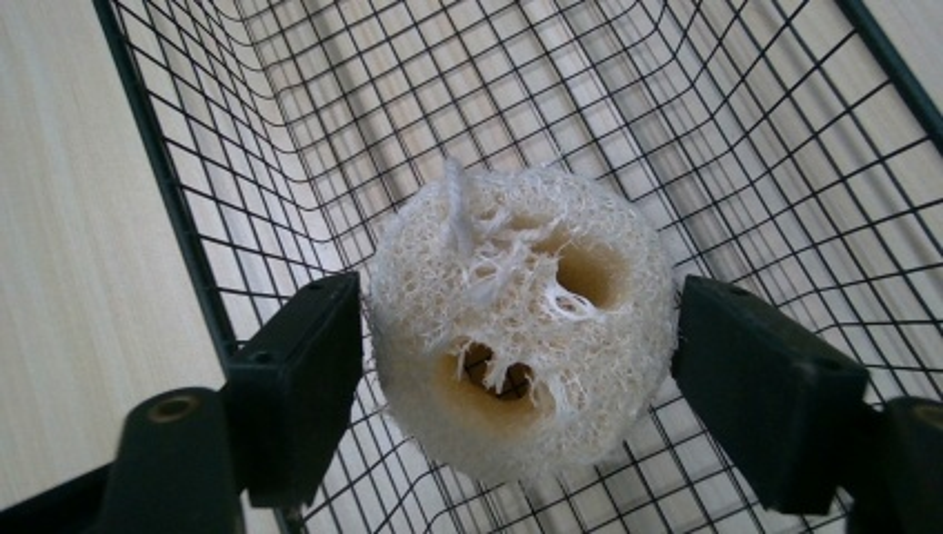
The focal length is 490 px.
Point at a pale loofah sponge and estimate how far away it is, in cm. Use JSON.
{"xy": [521, 292], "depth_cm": 7.7}
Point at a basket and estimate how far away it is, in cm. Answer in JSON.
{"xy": [261, 127], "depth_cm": 19.7}
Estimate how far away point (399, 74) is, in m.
0.192
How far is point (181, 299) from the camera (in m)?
0.192
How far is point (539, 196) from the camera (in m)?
0.075
